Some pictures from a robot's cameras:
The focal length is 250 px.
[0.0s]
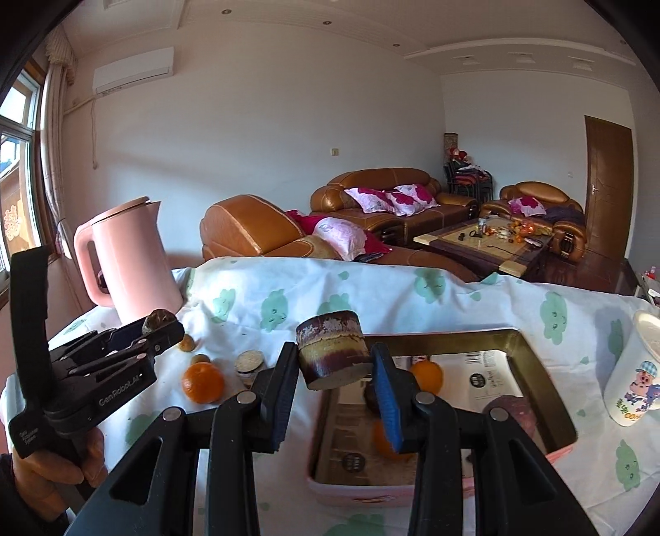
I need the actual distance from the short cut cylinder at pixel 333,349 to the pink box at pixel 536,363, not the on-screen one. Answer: 20.3 cm
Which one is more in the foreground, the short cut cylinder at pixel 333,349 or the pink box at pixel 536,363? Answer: the short cut cylinder
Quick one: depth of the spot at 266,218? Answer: 123.0 cm
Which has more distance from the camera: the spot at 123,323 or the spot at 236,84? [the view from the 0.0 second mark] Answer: the spot at 236,84
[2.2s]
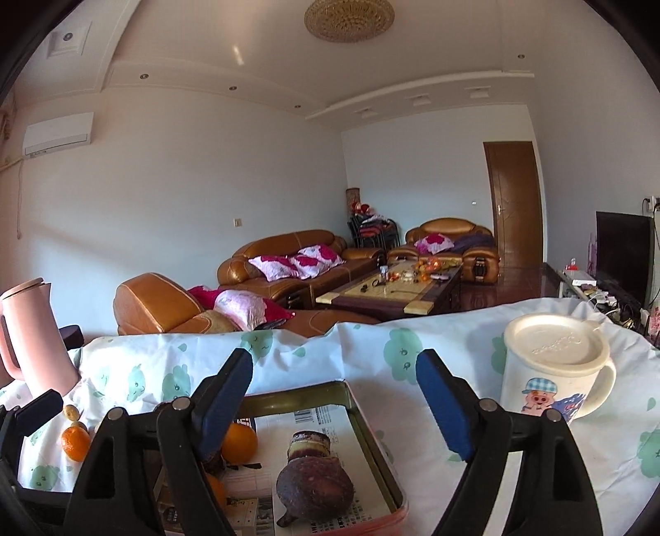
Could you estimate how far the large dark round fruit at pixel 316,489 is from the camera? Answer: 11.1 cm
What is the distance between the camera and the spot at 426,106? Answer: 321.5 cm
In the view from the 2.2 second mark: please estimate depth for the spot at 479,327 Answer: 25.6 cm
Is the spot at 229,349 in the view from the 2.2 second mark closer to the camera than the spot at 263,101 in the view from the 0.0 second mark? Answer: yes
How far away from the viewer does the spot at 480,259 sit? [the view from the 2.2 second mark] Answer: 272.5 cm
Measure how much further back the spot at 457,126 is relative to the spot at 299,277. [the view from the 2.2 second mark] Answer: 73.8 cm
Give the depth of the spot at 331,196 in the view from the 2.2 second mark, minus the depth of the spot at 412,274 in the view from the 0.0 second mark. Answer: 388.4 cm
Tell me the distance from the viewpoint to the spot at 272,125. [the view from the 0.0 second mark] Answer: 214.1 cm
